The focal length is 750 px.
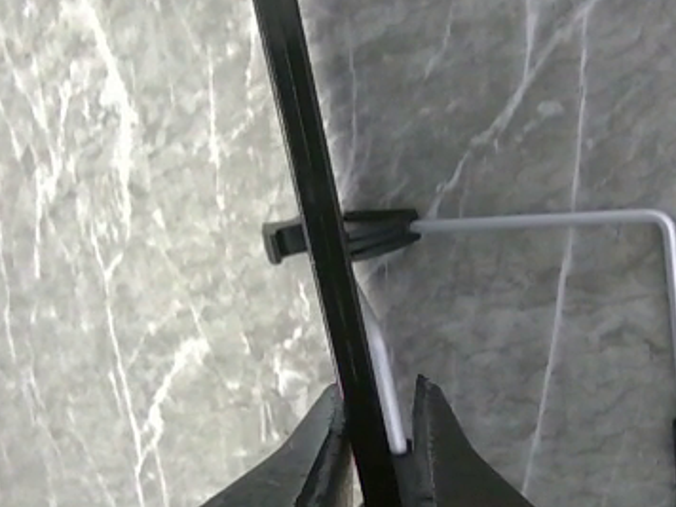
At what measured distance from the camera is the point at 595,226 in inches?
10.06

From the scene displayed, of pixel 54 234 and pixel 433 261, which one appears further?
pixel 54 234

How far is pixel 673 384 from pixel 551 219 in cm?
7.3

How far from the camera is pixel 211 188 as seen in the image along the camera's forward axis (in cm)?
38.2

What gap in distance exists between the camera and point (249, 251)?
37.8 centimetres

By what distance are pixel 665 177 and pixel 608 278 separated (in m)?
0.042

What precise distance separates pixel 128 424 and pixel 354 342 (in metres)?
0.435

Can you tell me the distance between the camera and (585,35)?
24.0 centimetres

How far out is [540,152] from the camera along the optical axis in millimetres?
262

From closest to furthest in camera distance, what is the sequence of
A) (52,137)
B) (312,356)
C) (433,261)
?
(433,261), (312,356), (52,137)

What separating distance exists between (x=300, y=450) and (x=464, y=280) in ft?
0.662

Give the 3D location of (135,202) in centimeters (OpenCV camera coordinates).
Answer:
(-11.1, -2.8, 42.8)

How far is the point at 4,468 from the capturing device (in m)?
0.680

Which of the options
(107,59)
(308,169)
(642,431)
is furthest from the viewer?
(107,59)

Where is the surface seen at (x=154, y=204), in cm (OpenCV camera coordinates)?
(-9.8, -2.6, 41.7)

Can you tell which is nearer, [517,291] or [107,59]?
[517,291]

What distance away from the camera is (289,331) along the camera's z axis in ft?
1.235

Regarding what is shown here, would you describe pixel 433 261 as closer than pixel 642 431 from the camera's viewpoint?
No

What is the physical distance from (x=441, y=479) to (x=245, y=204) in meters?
0.288

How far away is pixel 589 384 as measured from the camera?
0.274 meters

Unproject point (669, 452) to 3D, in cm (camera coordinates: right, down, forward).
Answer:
(12.2, 7.3, 25.9)

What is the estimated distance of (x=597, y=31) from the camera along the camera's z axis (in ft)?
0.778

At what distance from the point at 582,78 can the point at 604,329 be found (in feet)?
0.292
